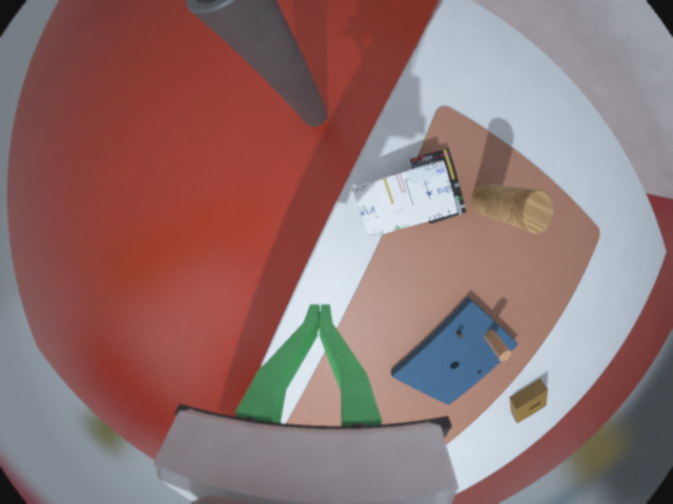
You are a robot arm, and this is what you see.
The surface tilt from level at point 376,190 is 8°.
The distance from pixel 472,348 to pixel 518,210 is 17 centimeters.
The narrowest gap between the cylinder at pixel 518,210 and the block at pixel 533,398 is 30 centimeters.
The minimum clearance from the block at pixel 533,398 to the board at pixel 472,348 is 11 centimeters.
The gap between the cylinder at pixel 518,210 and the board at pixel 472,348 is 8 centimeters.
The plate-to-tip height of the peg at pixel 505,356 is 4 centimeters.
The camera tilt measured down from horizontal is 73°.
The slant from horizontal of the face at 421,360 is 1°.
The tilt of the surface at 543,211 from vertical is 90°.
